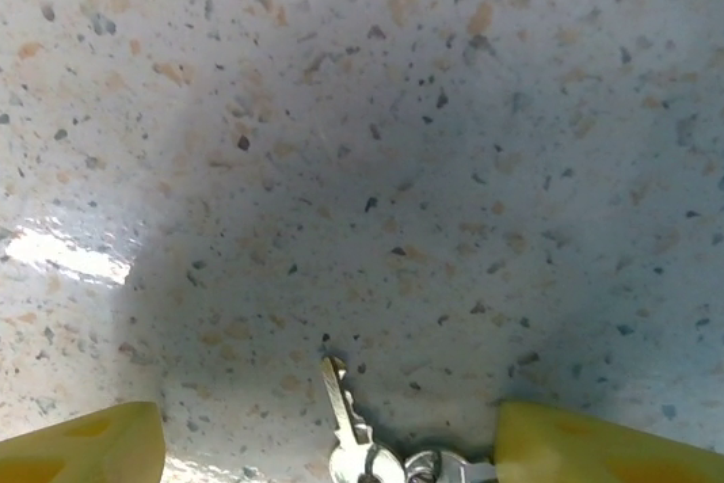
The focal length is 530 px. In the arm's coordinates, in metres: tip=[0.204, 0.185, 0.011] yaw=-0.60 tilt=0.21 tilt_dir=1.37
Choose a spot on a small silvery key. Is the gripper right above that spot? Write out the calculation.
Small silvery key: pixel (343, 404)
Spot straight below the gripper: (329, 418)
Error right in the image ≈ 0.003 m
Error up in the image ≈ 0.003 m
Image right, in the arm's axes = (cos(yaw), sin(yaw)) = (cos(-0.60), sin(-0.60)) = (0.825, -0.565)
Image up, in the arm's axes = (-sin(yaw), cos(yaw)) = (0.565, 0.825)
Move = error right × image right + error up × image up = 0.003 × (0.825, -0.565) + 0.003 × (0.565, 0.825) = (0.004, 0.001) m
New position = tip + move = (0.204, 0.185) + (0.004, 0.001) = (0.208, 0.186) m
Length of the move = √(0.004² + 0.001²) = 0.004 m
Lined up (within 0.02 m)? 0.004 < 0.02, so yes
